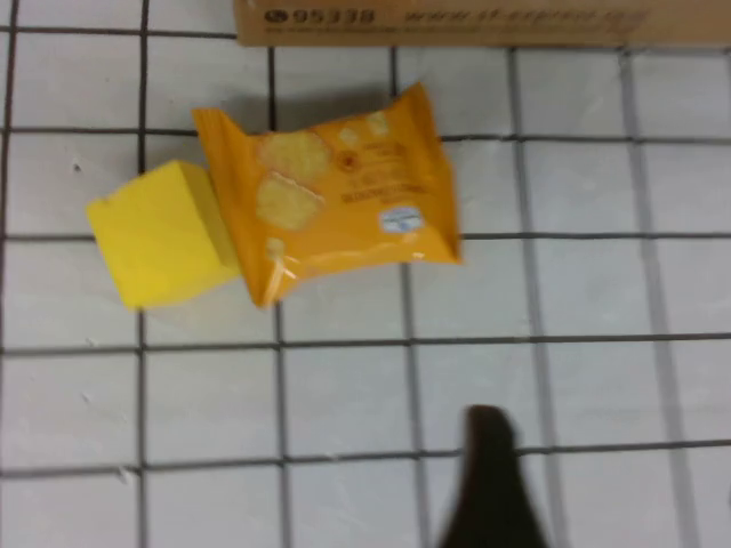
What distance is there between the yellow block at (x=161, y=234) and the small orange cracker packet at (x=331, y=188)? Round it.
6 cm.
How far is point (x=25, y=458) from where the picture was taken? Round it.
24 cm.
Is the separation between the small orange cracker packet at (x=331, y=188) and the camera under 10 cm? (yes/no)
No.
Estimate the camera's range to the yellow block at (x=161, y=234). Round it.
22 cm.
